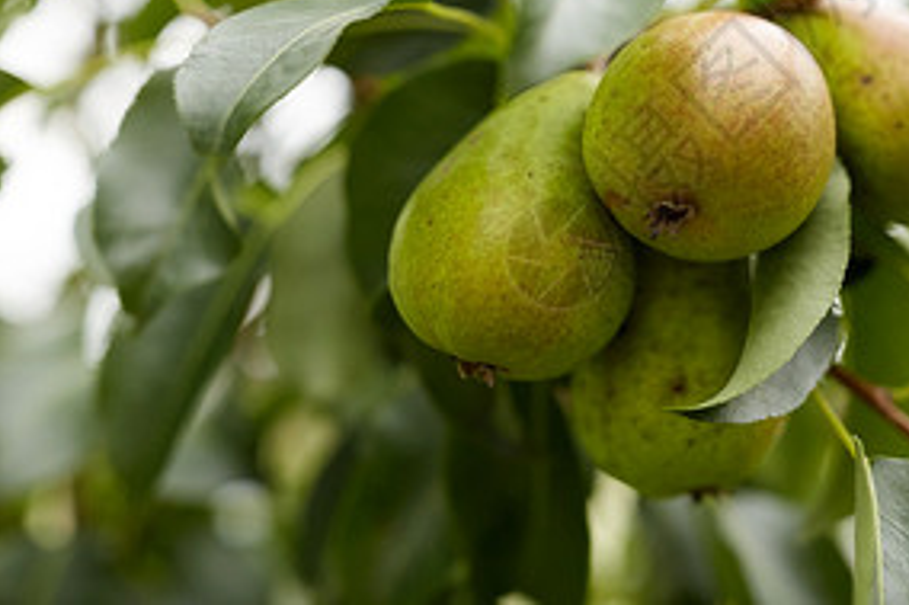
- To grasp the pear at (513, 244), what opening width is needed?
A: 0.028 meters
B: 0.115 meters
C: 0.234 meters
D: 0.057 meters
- D
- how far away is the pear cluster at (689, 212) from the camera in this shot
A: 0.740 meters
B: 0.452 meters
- B
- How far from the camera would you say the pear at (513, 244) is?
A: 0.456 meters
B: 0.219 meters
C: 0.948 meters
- A
